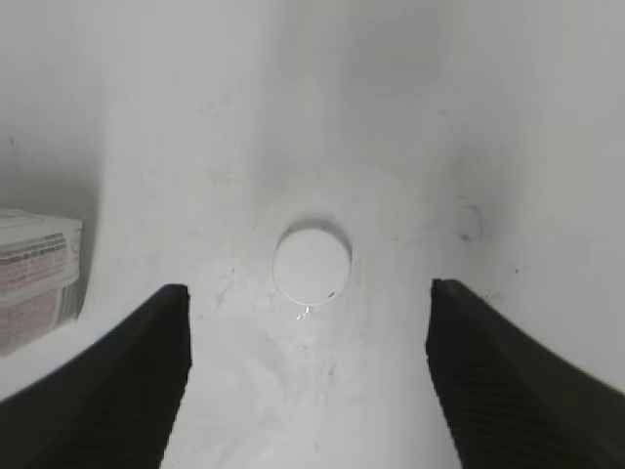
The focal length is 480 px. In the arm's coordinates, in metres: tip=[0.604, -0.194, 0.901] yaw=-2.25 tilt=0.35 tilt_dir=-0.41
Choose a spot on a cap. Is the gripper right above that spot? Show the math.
Cap: pixel (312, 267)
Spot straight below the gripper: (327, 247)
Offset right in the image: about -0.008 m
Offset up in the image: about -0.009 m
Image right, in the arm's axes = (cos(yaw), sin(yaw)) = (cos(-2.25), sin(-2.25)) = (-0.628, -0.778)
Image up, in the arm's axes = (-sin(yaw), cos(yaw)) = (0.778, -0.628)
Move = offset right * image right + offset up * image up = -0.008 * (-0.628, -0.778) + (-0.009) * (0.778, -0.628) = (-0.002, 0.012) m
Goal = tip + move = (0.604, -0.194) + (-0.002, 0.012) = (0.602, -0.182) m
Length of the move = sqrt((-0.002)^2 + 0.012^2) = 0.012 m
Lined up (within 0.02 m)? 0.012 < 0.02, so yes
